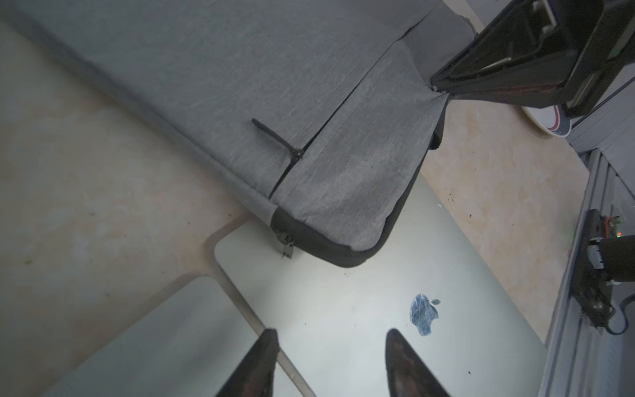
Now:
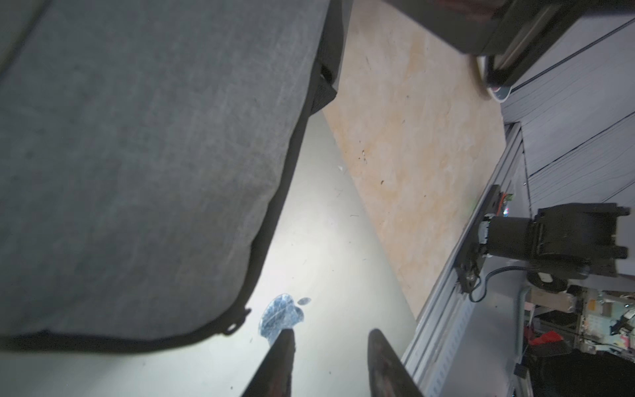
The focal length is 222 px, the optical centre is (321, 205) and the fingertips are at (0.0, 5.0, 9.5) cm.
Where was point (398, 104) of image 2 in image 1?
[468, 159]
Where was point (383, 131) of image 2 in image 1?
[461, 179]
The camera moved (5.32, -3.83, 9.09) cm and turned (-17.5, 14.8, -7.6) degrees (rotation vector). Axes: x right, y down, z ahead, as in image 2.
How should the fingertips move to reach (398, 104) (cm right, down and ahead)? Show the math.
Same point in image 1: (468, 159)
Lens distortion: small, but non-square pixels can throw off triangulation
Depth ≈ 23.1 cm
Right of the camera ≈ 8.0 cm
Down from the camera ≈ -9.8 cm
From the fingertips = (right, down, depth) - fingertips = (8.0, -9.8, 23.1) - (0.0, 5.0, 9.5) = (8.0, -14.8, 13.6) cm
If I closed now, would that point be between the fingertips? no
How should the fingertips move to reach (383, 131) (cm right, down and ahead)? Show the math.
Same point in image 1: (461, 179)
Lens distortion: small
Without the rotation = (461, 179) rotated by (17.5, -14.8, 7.6) degrees = (403, 128)
Parallax in x = 403 - 383 = 20 px
Pixels from centre = 403 - 321 = 82 px
Depth = (focal length · move right - pixels from centre · move ahead) / parallax = (222 · 5.32 - 82 · 9.09) / 20 = (1181.04 - 745.38) / 20 = 435.66 / 20 = 21.8 cm
Right of the camera ≈ 6.1 cm
Down from the camera ≈ -6.8 cm
From the fingertips = (right, down, depth) - fingertips = (6.1, -6.8, 21.8) - (0.0, 5.0, 9.5) = (6.1, -11.8, 12.3) cm
If I closed now, would that point be between the fingertips? no
